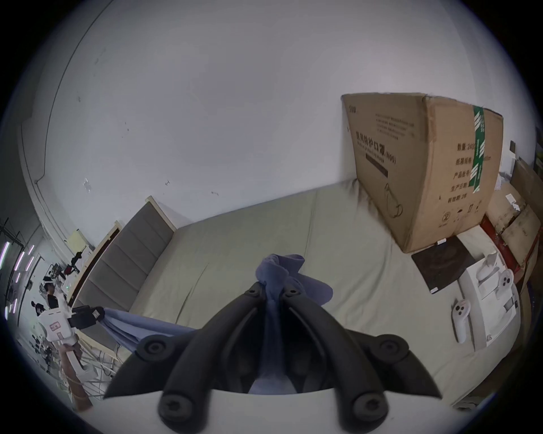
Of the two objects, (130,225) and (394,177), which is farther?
(130,225)

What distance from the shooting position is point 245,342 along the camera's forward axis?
0.061 m

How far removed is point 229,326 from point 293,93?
0.898 m

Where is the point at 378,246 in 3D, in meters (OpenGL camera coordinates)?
(0.391, -0.106, -0.500)

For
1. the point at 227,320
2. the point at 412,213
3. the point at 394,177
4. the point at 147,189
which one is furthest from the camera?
the point at 147,189

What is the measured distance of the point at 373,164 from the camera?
1.895 feet

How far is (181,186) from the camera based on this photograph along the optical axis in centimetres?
102.6

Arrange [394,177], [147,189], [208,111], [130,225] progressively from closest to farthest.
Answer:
[394,177]
[208,111]
[130,225]
[147,189]

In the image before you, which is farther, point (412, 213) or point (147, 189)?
point (147, 189)

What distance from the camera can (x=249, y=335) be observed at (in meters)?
0.065

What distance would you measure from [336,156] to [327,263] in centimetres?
61.7

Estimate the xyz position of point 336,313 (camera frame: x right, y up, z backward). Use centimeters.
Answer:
(18.8, -28.0, -38.9)

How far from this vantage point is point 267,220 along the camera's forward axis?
870 millimetres

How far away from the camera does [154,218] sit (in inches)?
42.47

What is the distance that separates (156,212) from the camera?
1113 mm

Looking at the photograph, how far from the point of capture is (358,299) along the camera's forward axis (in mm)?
395

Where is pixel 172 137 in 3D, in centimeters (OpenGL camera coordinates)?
(-62.5, 50.5, -80.5)

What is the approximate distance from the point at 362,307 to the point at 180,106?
124.0 cm

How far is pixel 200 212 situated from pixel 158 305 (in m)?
0.738

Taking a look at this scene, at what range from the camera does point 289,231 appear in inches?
29.21

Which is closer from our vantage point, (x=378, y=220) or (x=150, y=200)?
(x=378, y=220)

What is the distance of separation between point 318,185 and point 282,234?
42.7 cm

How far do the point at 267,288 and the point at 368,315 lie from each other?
1.419 ft
